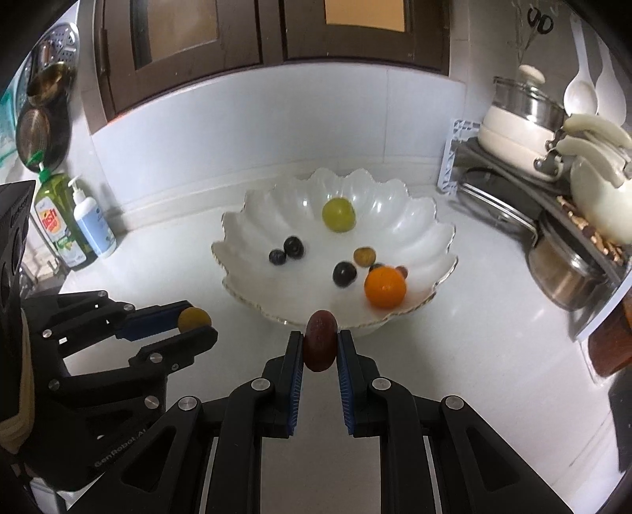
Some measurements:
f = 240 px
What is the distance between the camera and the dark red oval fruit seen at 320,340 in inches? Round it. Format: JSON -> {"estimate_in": 5}
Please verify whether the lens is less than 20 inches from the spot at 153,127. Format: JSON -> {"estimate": true}
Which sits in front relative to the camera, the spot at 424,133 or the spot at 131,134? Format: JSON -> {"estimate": "spot at 131,134"}
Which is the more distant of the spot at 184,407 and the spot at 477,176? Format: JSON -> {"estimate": "spot at 477,176"}
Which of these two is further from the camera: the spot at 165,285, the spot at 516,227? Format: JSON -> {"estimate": "spot at 516,227"}
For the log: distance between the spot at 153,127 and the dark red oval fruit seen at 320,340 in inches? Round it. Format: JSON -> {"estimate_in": 18}
